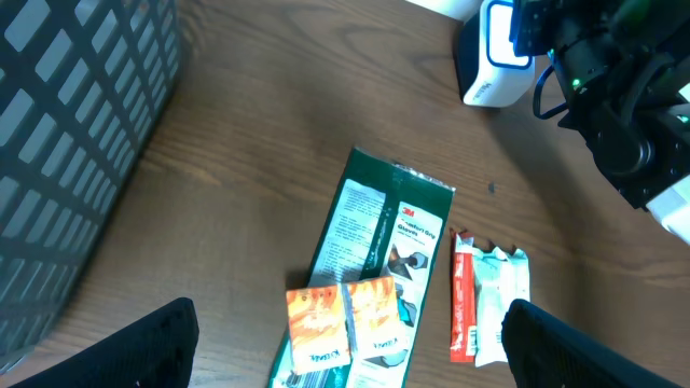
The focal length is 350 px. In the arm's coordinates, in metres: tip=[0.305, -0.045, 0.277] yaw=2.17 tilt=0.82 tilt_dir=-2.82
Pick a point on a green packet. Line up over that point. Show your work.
Green packet: pixel (382, 233)
Spot straight below the gripper: (266, 312)
Offset right in the image ≈ 0.123 m
Offset up in the image ≈ 0.088 m
Image right, in the arm's axes = (cos(yaw), sin(yaw)) = (cos(2.17), sin(2.17)) = (-0.564, 0.826)
Image up, in the arm's axes = (-sin(yaw), cos(yaw)) = (-0.826, -0.564)
Move = offset right × image right + offset up × image up = 0.123 × (-0.564, 0.826) + 0.088 × (-0.826, -0.564) = (-0.142, 0.052) m
New position = tip + move = (0.305, -0.045) + (-0.142, 0.052) = (0.163, 0.007) m
Length of the move = √((-0.142)² + 0.052²) = 0.151 m
Lined up to begin with (within 0.02 m)? 0.151 ≥ 0.02, so no
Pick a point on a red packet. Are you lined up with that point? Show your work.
Red packet: pixel (464, 335)
Spot straight below the gripper: (266, 312)
Offset right in the image ≈ 0.220 m
Offset up in the image ≈ -0.024 m
Image right, in the arm's axes = (cos(yaw), sin(yaw)) = (cos(2.17), sin(2.17)) = (-0.564, 0.826)
Image up, in the arm's axes = (-sin(yaw), cos(yaw)) = (-0.826, -0.564)
Move = offset right × image right + offset up × image up = 0.220 × (-0.564, 0.826) + (-0.024) × (-0.826, -0.564) = (-0.104, 0.195) m
New position = tip + move = (0.305, -0.045) + (-0.104, 0.195) = (0.201, 0.150) m
Length of the move = √((-0.104)² + 0.195²) = 0.221 m
Lined up (within 0.02 m)? 0.221 ≥ 0.02, so no
